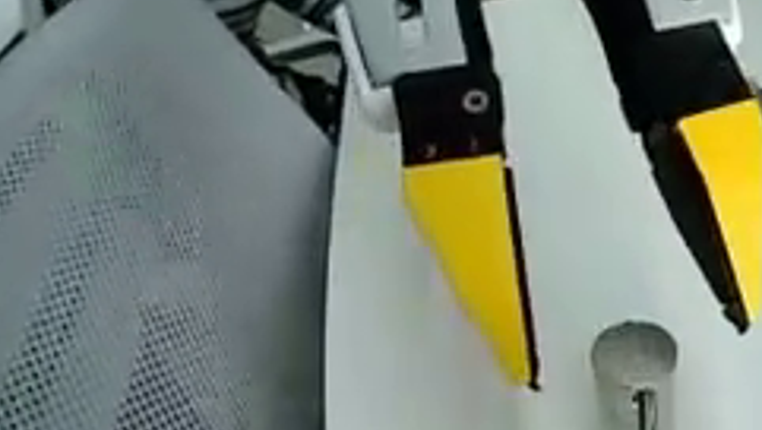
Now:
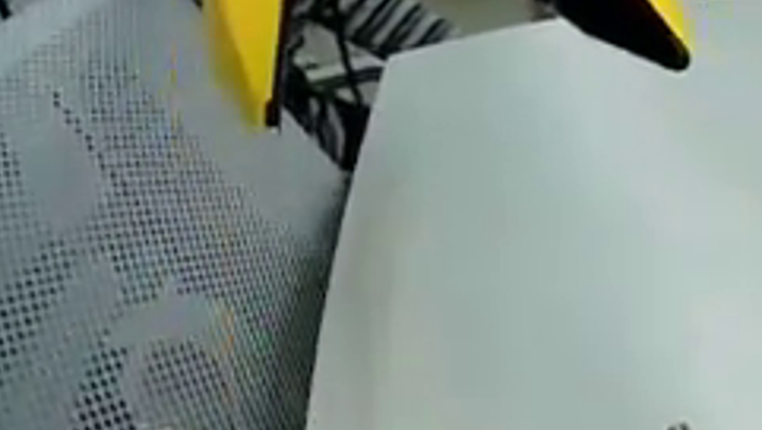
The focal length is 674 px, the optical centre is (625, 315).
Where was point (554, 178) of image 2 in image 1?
[511, 136]
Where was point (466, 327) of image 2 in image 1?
hidden
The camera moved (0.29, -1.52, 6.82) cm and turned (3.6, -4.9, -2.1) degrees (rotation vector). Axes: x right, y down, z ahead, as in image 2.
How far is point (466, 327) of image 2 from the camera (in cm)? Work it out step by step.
Match in image 1: hidden, so can't triangulate
Depth by eye ~ 21.7 cm
